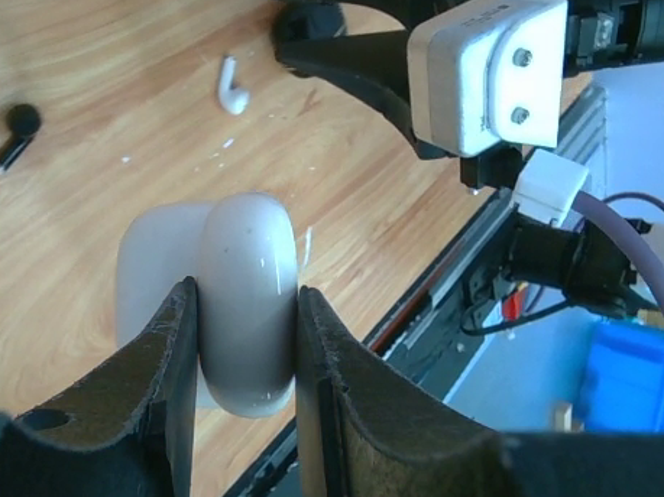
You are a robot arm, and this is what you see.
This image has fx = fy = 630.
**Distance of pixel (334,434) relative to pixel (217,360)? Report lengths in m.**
0.057

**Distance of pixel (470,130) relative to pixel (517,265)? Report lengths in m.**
0.505

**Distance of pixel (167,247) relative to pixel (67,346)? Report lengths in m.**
0.177

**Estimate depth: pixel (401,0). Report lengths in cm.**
25.3

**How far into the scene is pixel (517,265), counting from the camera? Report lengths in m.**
0.684

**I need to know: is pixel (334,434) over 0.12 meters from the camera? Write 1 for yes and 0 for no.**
0

